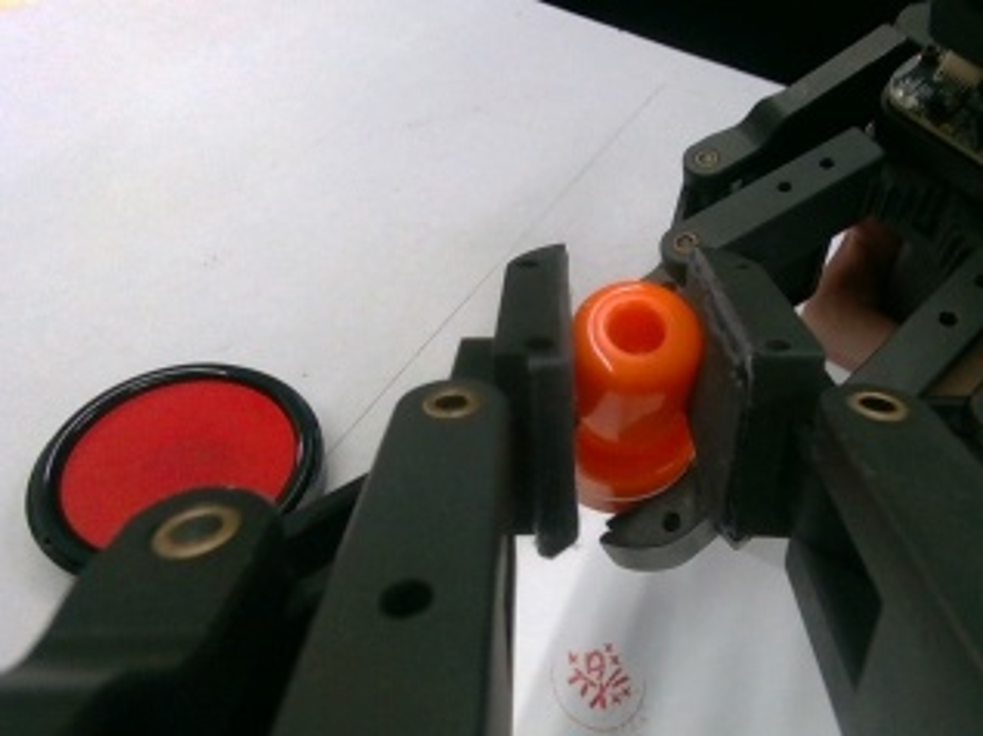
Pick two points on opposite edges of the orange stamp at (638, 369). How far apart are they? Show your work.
True size ~ 3.5 cm
Opposite edges: (638, 279), (638, 502)
Size in the image = 502 - 279 = 223 px
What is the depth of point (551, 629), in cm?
17.6
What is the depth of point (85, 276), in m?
0.226
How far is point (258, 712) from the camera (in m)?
0.057
